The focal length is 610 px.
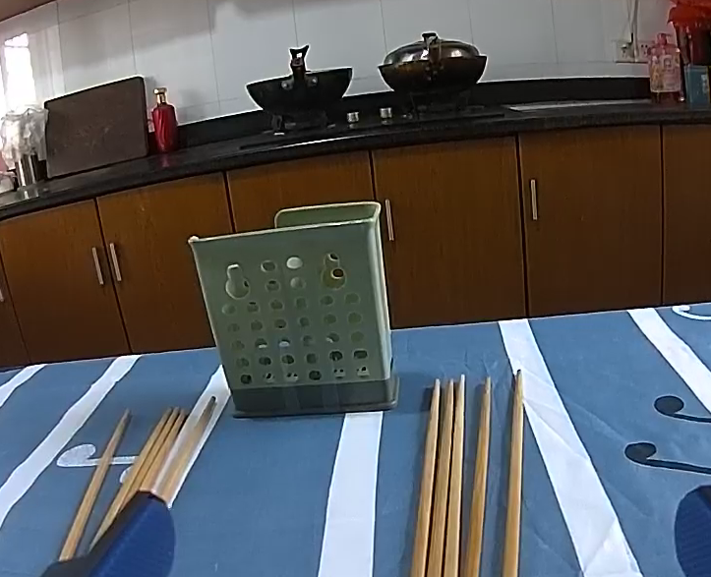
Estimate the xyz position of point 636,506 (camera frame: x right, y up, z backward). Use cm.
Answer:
(15.2, -11.9, -28.8)

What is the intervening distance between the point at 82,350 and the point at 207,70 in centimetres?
102.7

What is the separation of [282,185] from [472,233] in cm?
50.9

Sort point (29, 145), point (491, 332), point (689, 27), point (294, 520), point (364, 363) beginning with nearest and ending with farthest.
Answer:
point (294, 520)
point (364, 363)
point (491, 332)
point (689, 27)
point (29, 145)

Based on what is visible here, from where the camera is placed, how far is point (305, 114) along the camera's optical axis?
1.730 m

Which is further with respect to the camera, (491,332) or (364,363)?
(491,332)

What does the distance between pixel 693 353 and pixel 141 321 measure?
4.912 ft

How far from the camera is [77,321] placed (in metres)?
1.650

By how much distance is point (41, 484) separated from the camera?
39.2 centimetres

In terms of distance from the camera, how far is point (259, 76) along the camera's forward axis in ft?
6.518

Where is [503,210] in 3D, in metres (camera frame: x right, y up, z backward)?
(0.383, 0.207, -1.544)

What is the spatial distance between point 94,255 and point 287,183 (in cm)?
58.7

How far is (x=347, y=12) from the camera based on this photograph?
6.292 ft

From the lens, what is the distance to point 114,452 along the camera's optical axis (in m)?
0.428

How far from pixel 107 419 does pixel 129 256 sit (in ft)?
3.941

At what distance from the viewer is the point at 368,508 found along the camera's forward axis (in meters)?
0.330

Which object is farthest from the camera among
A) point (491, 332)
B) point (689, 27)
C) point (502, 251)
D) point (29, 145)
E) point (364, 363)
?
point (29, 145)

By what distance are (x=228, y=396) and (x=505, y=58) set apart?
5.946ft

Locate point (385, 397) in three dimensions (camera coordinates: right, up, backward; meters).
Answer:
(0.022, -0.081, -0.442)

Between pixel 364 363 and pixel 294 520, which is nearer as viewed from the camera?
pixel 294 520

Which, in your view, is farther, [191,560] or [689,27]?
[689,27]

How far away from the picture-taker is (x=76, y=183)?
1683 millimetres

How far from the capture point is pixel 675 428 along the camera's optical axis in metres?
0.353
